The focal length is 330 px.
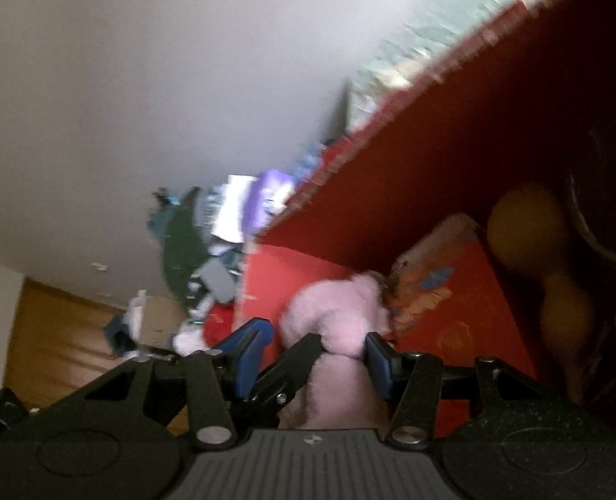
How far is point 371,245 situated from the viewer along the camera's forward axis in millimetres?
248

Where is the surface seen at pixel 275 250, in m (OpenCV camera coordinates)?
(-0.026, 0.000, 0.267)

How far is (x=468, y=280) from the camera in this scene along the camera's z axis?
17.1 cm

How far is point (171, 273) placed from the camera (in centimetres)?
71.0

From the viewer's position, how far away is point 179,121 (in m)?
0.65

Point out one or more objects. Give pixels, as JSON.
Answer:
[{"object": "pink plush toy", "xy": [341, 319]}]

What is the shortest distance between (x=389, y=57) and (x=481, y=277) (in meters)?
0.39

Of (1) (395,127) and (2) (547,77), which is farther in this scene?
(1) (395,127)

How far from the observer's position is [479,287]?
0.16 metres

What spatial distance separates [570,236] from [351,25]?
471 millimetres

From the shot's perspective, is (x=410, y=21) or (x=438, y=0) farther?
(x=410, y=21)

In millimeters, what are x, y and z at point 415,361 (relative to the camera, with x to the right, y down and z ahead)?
(32, 33, 92)

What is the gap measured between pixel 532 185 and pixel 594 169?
0.04m

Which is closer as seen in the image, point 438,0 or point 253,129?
point 438,0

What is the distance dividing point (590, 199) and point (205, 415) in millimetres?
160

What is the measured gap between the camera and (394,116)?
136mm

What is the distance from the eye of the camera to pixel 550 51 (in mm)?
84

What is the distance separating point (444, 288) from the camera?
18.6 cm
